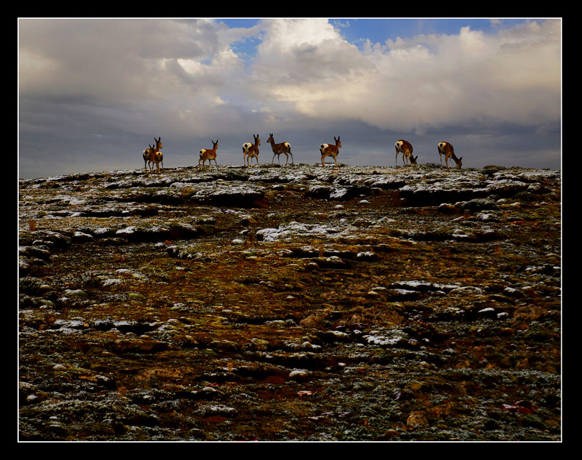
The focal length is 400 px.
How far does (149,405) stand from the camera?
318 inches

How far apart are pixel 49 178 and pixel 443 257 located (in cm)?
5549

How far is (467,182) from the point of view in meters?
36.8

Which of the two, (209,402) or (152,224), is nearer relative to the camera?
(209,402)

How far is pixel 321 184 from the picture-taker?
4350 cm

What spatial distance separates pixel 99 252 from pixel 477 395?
20.1m

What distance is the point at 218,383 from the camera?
31.0 feet

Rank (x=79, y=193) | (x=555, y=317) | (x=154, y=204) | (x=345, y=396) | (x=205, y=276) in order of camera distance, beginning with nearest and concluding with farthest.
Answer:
(x=345, y=396), (x=555, y=317), (x=205, y=276), (x=154, y=204), (x=79, y=193)

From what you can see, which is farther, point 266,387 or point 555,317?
point 555,317

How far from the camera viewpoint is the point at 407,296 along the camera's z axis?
15.8 metres

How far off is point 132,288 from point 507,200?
2841 centimetres

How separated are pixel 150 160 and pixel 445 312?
48489 millimetres

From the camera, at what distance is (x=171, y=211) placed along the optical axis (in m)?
32.9

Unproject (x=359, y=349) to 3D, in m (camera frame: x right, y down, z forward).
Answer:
(2.01, 3.49, 11.72)

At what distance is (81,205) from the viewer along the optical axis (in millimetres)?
34594

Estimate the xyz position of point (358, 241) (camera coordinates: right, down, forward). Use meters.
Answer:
(3.86, 0.66, 22.89)

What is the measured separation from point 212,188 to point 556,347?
33260 mm

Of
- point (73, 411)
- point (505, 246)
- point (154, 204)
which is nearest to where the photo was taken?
point (73, 411)

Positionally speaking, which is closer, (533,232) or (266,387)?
(266,387)

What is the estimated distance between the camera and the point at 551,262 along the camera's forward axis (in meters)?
19.0

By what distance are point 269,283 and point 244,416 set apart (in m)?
9.43

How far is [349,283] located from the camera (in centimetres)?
1761

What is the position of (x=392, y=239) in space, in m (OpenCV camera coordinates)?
(5.87, 0.56, 23.25)
